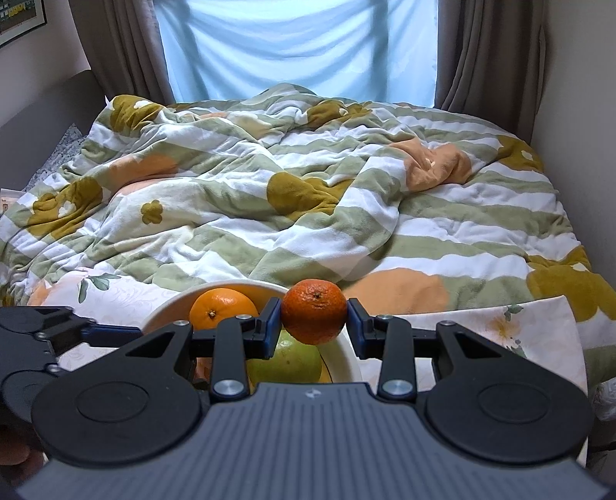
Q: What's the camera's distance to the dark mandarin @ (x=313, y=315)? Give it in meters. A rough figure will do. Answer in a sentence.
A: The z-distance from the camera to the dark mandarin @ (x=313, y=315) is 0.12 m.
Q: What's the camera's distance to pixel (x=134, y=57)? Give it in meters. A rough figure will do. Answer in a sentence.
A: The z-distance from the camera to pixel (x=134, y=57) is 0.98 m.
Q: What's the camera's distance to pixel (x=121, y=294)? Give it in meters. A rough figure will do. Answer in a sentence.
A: The z-distance from the camera to pixel (x=121, y=294) is 0.28 m.
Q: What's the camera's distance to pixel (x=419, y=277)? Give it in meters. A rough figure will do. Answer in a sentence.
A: The z-distance from the camera to pixel (x=419, y=277) is 0.44 m.
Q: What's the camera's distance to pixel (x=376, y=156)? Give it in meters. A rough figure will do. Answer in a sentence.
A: The z-distance from the camera to pixel (x=376, y=156) is 0.65 m.
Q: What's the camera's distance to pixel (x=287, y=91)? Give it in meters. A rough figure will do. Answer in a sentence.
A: The z-distance from the camera to pixel (x=287, y=91) is 1.03 m.
